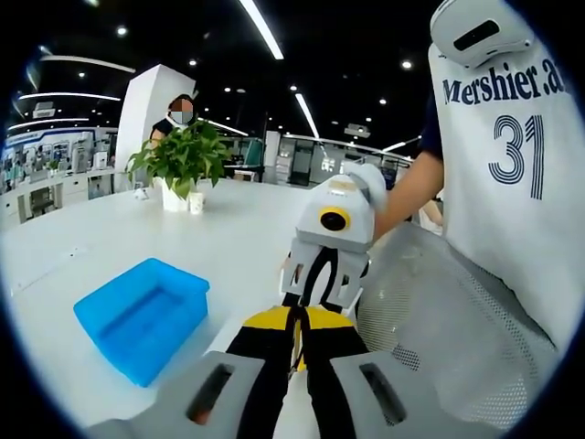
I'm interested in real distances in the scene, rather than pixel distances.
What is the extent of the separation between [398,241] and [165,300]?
1.298 ft

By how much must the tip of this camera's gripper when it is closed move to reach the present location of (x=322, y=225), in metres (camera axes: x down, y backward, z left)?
(-0.054, -0.054, -0.020)

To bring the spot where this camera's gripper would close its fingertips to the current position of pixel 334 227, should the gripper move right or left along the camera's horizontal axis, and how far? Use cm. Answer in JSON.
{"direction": "right", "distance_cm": 2.9}

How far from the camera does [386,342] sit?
209mm

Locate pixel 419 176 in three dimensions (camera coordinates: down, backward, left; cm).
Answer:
(-7.2, -26.4, -20.2)

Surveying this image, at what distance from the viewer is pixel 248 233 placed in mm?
538

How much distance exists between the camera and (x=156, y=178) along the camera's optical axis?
0.567 m

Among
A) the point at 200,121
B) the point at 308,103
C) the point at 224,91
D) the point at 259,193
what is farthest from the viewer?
the point at 308,103

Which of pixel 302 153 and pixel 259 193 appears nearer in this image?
pixel 259 193

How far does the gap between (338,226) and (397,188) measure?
0.575 ft

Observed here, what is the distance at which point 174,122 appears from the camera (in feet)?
3.872

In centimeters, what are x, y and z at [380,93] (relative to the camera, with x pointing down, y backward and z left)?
(-238.8, -280.9, -160.5)

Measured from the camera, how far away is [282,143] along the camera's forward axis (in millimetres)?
4906

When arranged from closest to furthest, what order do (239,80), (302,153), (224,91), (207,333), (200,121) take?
(207,333), (200,121), (239,80), (224,91), (302,153)

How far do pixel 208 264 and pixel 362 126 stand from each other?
17.035 ft

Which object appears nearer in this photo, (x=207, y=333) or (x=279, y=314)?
(x=279, y=314)

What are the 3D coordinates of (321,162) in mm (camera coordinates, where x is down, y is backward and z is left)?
(-1547, -4977, -682)

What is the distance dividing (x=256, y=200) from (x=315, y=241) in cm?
83.7

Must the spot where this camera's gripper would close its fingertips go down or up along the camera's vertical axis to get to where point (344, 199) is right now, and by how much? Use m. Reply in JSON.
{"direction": "up", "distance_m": 0.075}

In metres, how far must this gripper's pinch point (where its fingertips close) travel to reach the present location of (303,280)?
0.062

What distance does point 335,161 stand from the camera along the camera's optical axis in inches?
193.74

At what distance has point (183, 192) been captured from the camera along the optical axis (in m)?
0.550

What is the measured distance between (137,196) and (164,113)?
2.701 m

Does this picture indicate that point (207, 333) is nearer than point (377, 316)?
Yes

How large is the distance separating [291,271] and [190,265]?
0.826 ft

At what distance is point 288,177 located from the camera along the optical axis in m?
5.142

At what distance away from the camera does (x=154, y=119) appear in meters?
2.138
